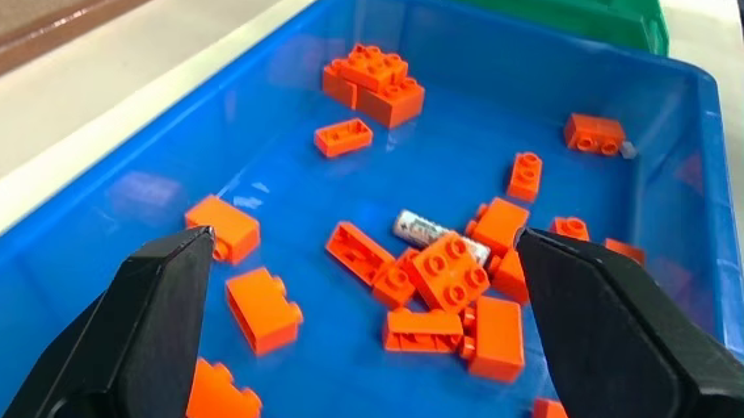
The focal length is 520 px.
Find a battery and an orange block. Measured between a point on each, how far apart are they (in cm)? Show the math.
Battery: at (412, 229), depth ≈ 25.4 cm
Orange block: at (269, 321), depth ≈ 20.7 cm
Difference in the image plane ≈ 7.4 cm
Depth difference = 25.4 − 20.7 = 4.7 cm
Straight-line distance = √(difference in the image plane² + depth difference²) = √(7.4² + 4.7²) = 8.8 cm
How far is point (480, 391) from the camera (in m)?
0.207
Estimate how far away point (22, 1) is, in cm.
39.5
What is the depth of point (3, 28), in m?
0.363
